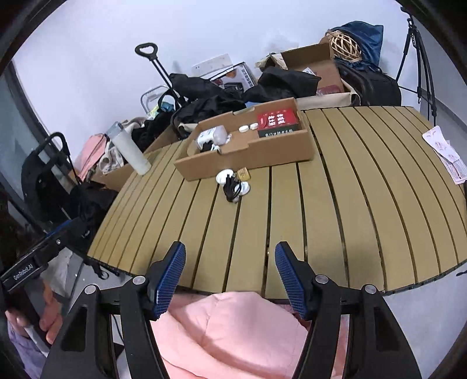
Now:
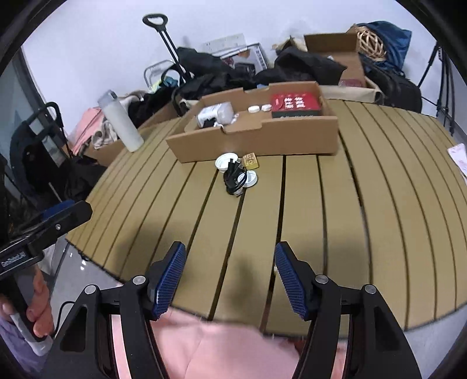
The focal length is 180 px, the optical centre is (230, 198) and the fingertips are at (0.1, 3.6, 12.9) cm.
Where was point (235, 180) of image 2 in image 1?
[233, 190]
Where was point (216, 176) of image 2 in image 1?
[217, 189]
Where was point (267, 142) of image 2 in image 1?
[256, 158]
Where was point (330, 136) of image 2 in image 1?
[304, 146]
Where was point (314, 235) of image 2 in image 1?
[296, 228]
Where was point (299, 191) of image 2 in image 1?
[283, 193]
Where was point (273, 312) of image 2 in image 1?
[271, 289]
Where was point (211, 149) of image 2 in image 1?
[211, 167]
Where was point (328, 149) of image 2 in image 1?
[305, 157]
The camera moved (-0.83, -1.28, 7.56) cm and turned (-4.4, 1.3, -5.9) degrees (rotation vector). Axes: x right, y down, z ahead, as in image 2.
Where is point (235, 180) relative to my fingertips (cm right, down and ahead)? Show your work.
Match in image 1: (233, 190)
Lens distortion: small
Without the rotation = (233, 190) rotated by (4.4, -1.3, 5.9) degrees = (230, 176)
Disparity in x = 230 - 235 = -5 px, too small to triangulate
Depth by eye ≈ 27.4 cm
Right of the camera = (x - centre x) * depth / focal length = (235 - 230) * 27.4 / 180 = 0.8 cm
Down from the camera = (y - centre y) * depth / focal length = (180 - 198) * 27.4 / 180 = -2.7 cm
From the fingertips = (right, down, depth) - fingertips = (0.8, -2.7, 27.4) - (0.1, 3.6, 12.9) = (0.7, -6.3, 14.5) cm
Would closing now pinch that exact spot? no
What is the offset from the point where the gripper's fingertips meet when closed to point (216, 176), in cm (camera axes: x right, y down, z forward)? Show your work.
Match in image 1: (217, 189)
Lens distortion: small
Without the rotation = (217, 189) rotated by (4.4, -1.3, 5.9) degrees = (215, 174)
Disparity in y = 174 - 176 = -2 px, too small to triangulate
Depth by eye ≈ 32.1 cm
Right of the camera = (x - centre x) * depth / focal length = (216 - 230) * 32.1 / 180 = -2.5 cm
Down from the camera = (y - centre y) * depth / focal length = (176 - 198) * 32.1 / 180 = -3.9 cm
From the fingertips = (right, down, depth) - fingertips = (-2.5, -3.9, 32.1) - (0.1, 3.6, 12.9) = (-2.6, -7.5, 19.2) cm
Would closing now pinch that exact spot? no
